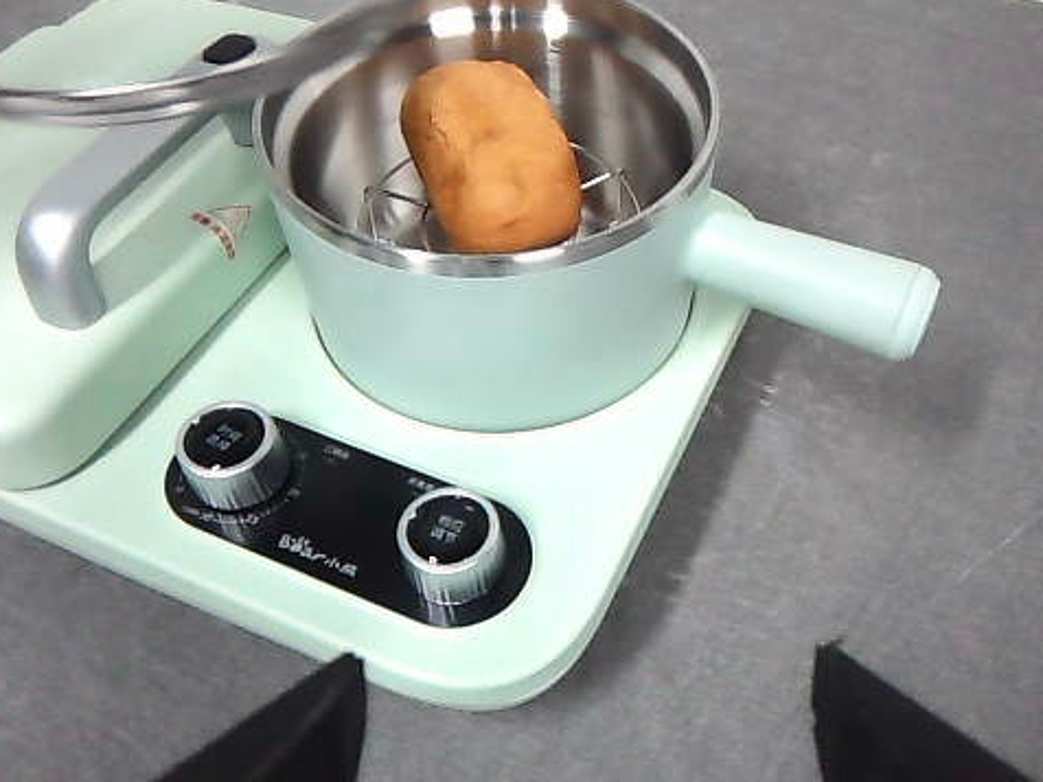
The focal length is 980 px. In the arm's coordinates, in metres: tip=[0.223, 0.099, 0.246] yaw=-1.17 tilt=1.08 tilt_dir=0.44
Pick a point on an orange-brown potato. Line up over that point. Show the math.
Orange-brown potato: at (489, 156)
Spot straight below the gripper: below the picture
Error right in the picture ≈ -0.038 m
Error up in the picture ≈ 0.229 m
Picture right, in the arm's axes = (cos(yaw), sin(yaw)) = (cos(-1.17), sin(-1.17)) = (0.390, -0.921)
Picture up, in the arm's axes = (-sin(yaw), cos(yaw)) = (0.921, 0.390)
Move = error right × picture right + error up × picture up = -0.038 × (0.390, -0.921) + 0.229 × (0.921, 0.390) = (0.196, 0.124) m
New position = tip + move = (0.223, 0.099) + (0.196, 0.124) = (0.419, 0.223) m
Distance to move = √(0.196² + 0.124²) = 0.232 m
Already lined up (within 0.02 m)? 0.232 ≥ 0.02, so no
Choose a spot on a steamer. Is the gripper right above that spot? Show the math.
Steamer: at (502, 342)
Spot straight below the gripper: below the picture
Error right in the picture ≈ -0.034 m
Error up in the picture ≈ 0.176 m
Picture right, in the arm's axes = (cos(yaw), sin(yaw)) = (cos(-1.17), sin(-1.17)) = (0.390, -0.921)
Picture up, in the arm's axes = (-sin(yaw), cos(yaw)) = (0.921, 0.390)
Move = error right × picture right + error up × picture up = -0.034 × (0.390, -0.921) + 0.176 × (0.921, 0.390) = (0.149, 0.100) m
New position = tip + move = (0.223, 0.099) + (0.149, 0.100) = (0.372, 0.199) m
Distance to move = √(0.149² + 0.100²) = 0.179 m
Lined up (within 0.02 m)? 0.179 ≥ 0.02, so no
